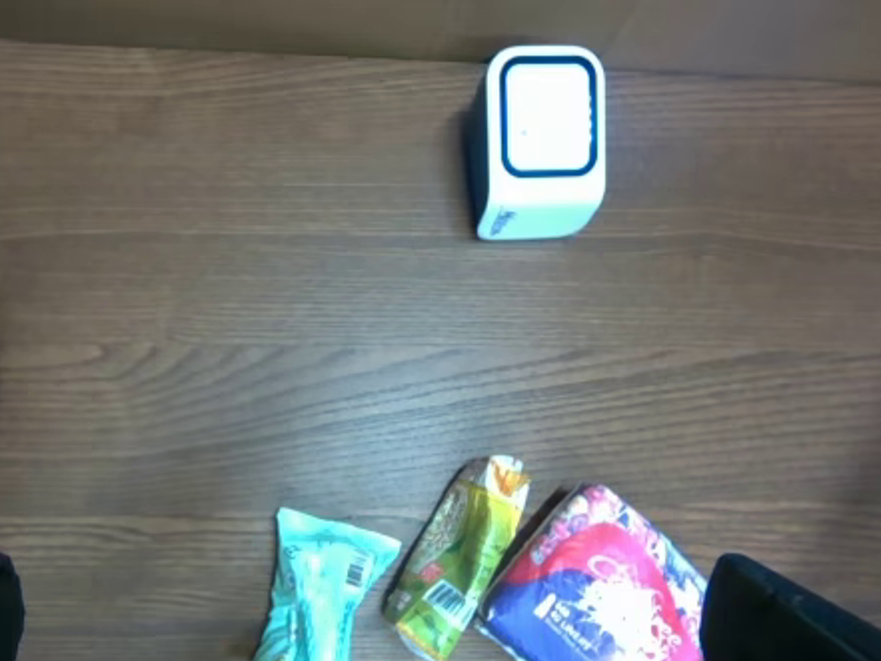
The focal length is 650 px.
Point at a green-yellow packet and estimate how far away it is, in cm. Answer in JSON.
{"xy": [470, 532], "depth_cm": 42.3}
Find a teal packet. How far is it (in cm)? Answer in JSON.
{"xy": [336, 558], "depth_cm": 43.1}
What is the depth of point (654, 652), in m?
0.399
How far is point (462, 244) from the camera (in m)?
0.522
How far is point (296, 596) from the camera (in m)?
0.423
